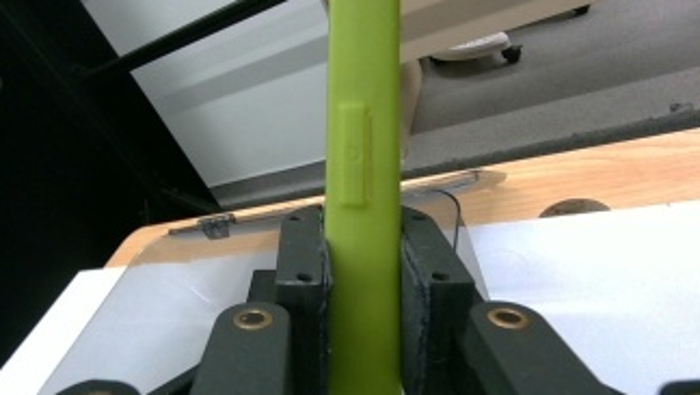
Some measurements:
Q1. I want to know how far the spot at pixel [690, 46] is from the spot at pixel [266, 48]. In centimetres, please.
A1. Just about 125.7 centimetres.

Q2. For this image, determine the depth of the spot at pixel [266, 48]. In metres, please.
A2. I'd say 1.419 metres.

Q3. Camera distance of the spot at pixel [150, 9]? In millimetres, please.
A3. It's roughly 1380 millimetres from the lens.

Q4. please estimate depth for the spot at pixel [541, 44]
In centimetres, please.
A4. 183.6 centimetres or so.

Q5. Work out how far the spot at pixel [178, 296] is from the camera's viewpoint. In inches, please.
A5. About 13.6 inches from the camera.

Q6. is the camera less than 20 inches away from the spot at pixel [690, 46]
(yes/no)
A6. no

